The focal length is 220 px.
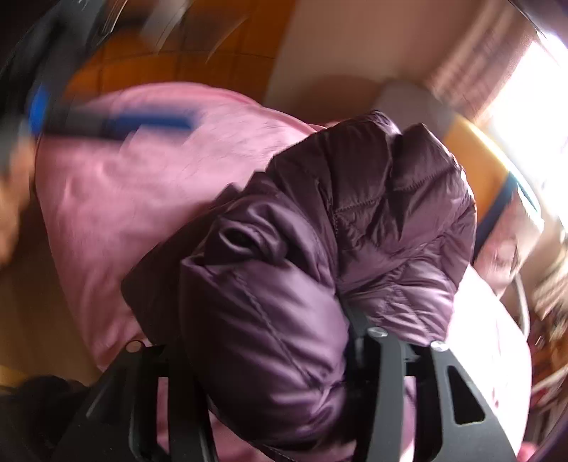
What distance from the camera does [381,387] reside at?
0.049 m

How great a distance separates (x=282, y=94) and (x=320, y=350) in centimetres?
165.1

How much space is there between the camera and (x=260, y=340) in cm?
6.2

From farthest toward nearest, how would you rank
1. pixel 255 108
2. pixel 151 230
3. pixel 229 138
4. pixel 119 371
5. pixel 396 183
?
pixel 255 108 → pixel 229 138 → pixel 151 230 → pixel 396 183 → pixel 119 371

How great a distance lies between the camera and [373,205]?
113 mm

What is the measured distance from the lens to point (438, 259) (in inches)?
5.44

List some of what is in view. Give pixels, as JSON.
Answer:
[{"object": "dark purple puffer jacket", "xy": [320, 256]}]

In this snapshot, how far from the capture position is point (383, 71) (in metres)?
0.896

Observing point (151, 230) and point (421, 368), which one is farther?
point (151, 230)

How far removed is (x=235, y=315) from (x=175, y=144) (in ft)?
1.348

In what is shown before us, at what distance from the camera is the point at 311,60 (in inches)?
42.59

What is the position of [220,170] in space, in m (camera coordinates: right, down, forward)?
(-0.104, -0.112, 0.339)

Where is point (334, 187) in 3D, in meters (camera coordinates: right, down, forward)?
(0.027, -0.027, 0.112)

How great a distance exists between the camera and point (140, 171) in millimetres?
286

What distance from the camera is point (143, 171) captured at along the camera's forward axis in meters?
0.287

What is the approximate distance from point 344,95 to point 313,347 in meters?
1.430

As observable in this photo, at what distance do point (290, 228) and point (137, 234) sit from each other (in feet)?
0.696

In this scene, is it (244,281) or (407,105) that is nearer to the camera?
(244,281)
